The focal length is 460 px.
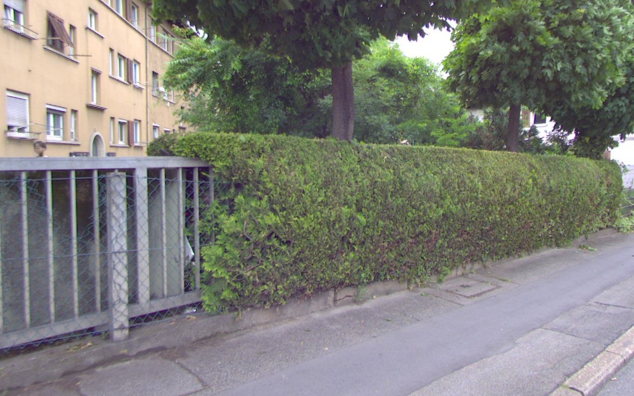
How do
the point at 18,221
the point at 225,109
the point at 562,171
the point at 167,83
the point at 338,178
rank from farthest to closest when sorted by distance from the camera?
the point at 225,109 > the point at 167,83 > the point at 562,171 > the point at 338,178 > the point at 18,221

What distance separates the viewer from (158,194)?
3.50m

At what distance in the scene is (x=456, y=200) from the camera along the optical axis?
566 cm

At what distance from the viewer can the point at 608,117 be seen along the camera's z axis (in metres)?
9.98

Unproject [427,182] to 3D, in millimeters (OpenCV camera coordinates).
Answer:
(1258, -177, 5262)

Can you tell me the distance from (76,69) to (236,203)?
52.9 ft

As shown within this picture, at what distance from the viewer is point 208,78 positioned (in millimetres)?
11736

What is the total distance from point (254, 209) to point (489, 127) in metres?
11.0

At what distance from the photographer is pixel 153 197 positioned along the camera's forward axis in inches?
136

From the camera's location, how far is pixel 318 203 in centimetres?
412

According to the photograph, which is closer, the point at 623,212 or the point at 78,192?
the point at 78,192

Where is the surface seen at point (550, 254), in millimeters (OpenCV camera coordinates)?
(3815, 881, 7640)

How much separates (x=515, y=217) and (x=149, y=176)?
5314 mm

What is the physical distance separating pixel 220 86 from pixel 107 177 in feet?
30.4

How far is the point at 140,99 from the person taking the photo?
24244 mm

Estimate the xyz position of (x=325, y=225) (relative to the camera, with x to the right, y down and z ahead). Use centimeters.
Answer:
(8, 24, 419)

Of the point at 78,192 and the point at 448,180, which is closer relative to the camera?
the point at 78,192

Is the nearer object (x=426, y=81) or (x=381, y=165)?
(x=381, y=165)

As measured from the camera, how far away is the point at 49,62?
14888 millimetres

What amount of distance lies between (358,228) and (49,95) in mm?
14290

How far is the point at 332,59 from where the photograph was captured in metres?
4.49

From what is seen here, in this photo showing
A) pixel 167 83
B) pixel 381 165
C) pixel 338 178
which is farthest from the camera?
pixel 167 83

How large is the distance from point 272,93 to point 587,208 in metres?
7.93
